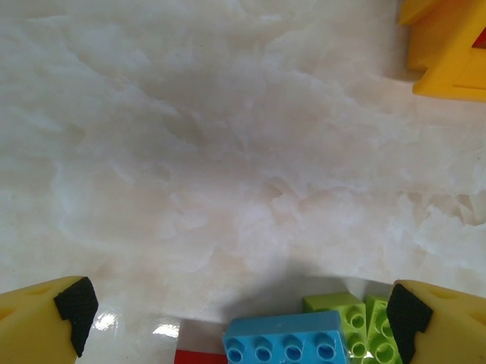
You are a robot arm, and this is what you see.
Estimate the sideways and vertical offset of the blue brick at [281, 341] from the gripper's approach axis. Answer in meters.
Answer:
Right: 0.021 meters, down: 0.068 meters.
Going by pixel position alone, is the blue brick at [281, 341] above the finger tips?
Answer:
No.
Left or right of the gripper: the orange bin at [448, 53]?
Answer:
Right.
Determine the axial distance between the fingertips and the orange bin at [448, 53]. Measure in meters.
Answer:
0.095 meters.
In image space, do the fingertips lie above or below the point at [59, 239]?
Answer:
Below.
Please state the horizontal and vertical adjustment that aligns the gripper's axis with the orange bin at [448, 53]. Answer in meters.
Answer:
Right: 0.105 meters, up: 0.066 meters.
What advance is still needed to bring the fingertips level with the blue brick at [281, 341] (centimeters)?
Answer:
3.3 centimeters.
